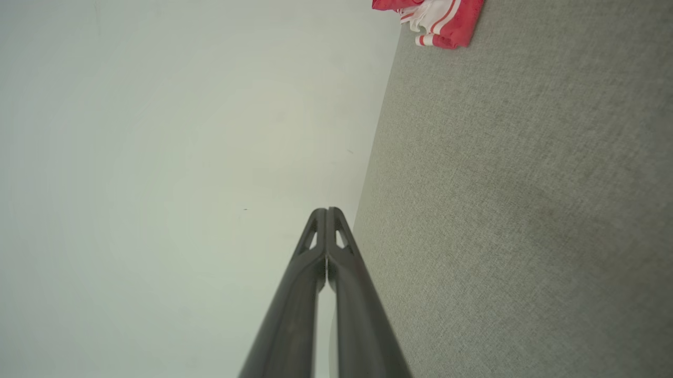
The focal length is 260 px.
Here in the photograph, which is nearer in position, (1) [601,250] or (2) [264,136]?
(1) [601,250]

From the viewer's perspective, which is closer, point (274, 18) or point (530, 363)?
point (530, 363)

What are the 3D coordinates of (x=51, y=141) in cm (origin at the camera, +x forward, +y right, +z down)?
(49.2, -57.8, -13.8)

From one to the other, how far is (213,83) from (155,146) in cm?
17.9

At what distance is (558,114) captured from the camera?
128mm

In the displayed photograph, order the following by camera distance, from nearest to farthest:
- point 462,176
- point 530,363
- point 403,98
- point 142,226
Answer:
1. point 530,363
2. point 462,176
3. point 403,98
4. point 142,226

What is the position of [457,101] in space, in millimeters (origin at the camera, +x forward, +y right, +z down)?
(208, 98, -89)

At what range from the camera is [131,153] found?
52.7 cm

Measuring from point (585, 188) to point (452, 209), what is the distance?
0.299 ft

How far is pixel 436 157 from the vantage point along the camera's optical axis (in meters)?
0.231

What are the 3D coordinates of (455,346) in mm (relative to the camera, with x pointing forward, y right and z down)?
(188, 88, 102)

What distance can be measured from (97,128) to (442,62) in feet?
2.071

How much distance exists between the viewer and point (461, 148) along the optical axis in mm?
199

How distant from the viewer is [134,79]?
1.555 ft

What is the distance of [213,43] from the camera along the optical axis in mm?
487

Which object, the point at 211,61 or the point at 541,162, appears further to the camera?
the point at 211,61

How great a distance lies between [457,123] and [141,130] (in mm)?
589

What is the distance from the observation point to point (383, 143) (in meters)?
0.388

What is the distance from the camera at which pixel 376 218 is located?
1.244 ft

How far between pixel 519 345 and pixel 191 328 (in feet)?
2.679

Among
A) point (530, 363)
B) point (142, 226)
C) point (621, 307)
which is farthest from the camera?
point (142, 226)

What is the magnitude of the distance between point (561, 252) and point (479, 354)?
8.8 centimetres

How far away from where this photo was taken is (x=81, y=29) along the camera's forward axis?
41.9cm
